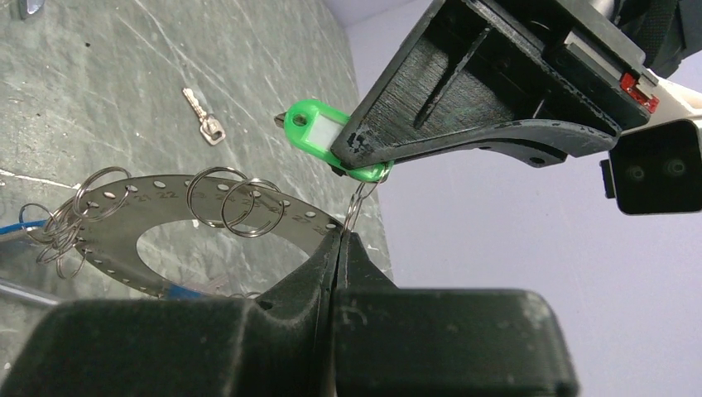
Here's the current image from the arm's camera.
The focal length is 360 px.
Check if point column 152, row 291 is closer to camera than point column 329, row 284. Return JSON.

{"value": false}

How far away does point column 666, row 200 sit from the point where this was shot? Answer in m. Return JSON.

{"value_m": 0.166}

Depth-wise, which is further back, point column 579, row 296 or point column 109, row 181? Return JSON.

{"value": "point column 579, row 296"}

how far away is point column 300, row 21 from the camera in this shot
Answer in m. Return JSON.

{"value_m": 0.590}

